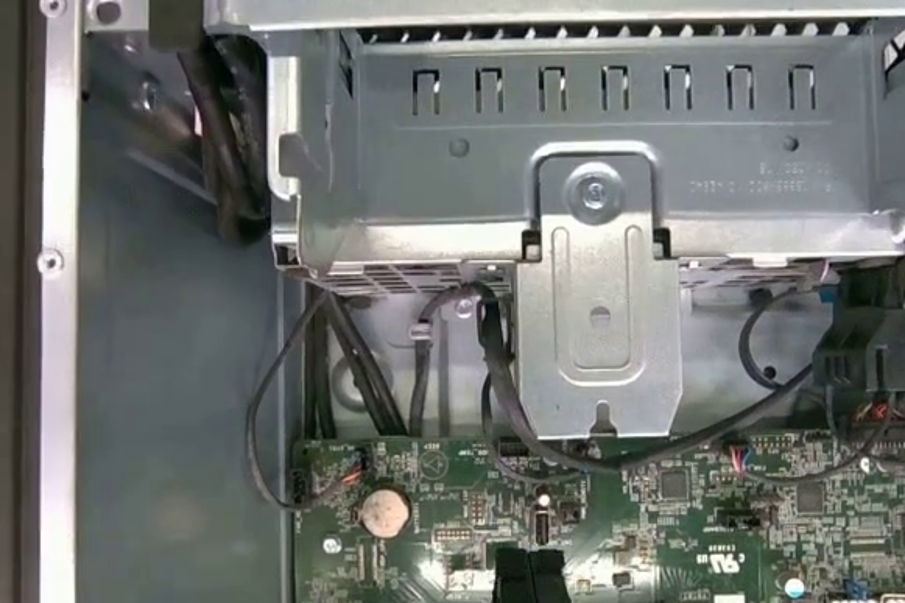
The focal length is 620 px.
Measure the width of the coin battery from the image. (in cm) Just the number.
2.1
Which has the larger depth value, the coin battery or the grey metal drive cage?
coin battery
